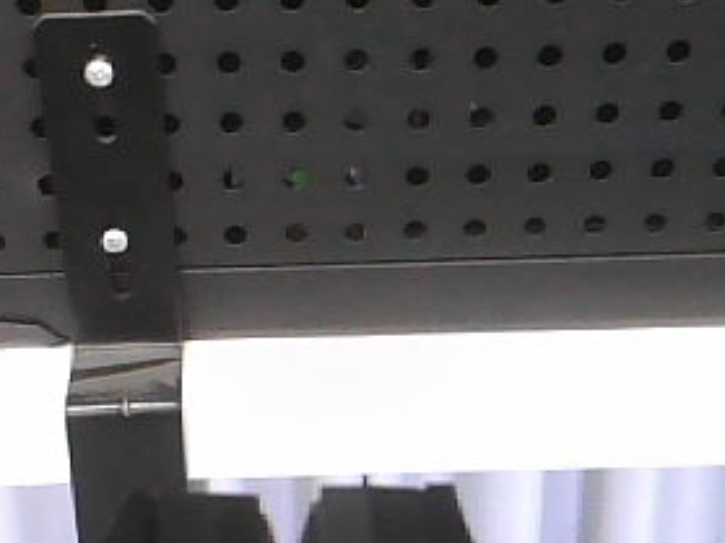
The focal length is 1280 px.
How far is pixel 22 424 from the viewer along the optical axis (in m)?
0.340

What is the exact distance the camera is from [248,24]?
1.052ft

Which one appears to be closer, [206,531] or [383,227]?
[206,531]

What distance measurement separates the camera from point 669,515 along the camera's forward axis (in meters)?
1.264

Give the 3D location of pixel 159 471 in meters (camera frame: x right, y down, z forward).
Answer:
(-0.054, 0.053, 0.340)

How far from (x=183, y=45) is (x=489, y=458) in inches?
5.38

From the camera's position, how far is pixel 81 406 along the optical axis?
33.3cm

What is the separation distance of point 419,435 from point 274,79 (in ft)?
0.339

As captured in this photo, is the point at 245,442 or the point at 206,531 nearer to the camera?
the point at 206,531

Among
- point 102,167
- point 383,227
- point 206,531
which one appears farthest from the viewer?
point 383,227

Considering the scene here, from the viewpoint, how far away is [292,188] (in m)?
0.344

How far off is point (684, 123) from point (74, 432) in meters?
0.179

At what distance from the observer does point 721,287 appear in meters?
0.366

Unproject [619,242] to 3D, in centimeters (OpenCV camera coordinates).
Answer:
(7.0, -0.8, 35.7)

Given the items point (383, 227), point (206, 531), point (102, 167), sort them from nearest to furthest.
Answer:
point (206, 531)
point (102, 167)
point (383, 227)

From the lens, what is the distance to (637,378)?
1.185 feet

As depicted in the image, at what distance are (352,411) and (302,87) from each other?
3.49 inches

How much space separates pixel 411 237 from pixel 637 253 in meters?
0.062

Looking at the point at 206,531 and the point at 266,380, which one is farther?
the point at 266,380

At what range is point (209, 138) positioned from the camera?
33.5 centimetres

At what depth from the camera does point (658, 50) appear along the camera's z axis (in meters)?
0.331

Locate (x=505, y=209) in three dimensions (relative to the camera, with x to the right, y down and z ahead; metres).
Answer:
(0.038, -0.017, 0.350)
